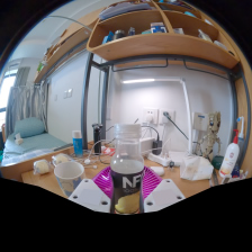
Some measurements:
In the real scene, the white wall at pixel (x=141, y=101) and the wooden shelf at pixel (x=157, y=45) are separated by 33.5 cm, point to point.
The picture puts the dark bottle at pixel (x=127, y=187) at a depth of 10.2 cm.
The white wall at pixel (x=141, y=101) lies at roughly 55.6 cm from the camera.
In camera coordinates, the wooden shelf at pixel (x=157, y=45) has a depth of 29.7 cm.
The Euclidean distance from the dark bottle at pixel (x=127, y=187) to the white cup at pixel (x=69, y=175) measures 21.2 cm.
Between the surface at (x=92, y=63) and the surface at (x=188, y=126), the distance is 63.4 cm.
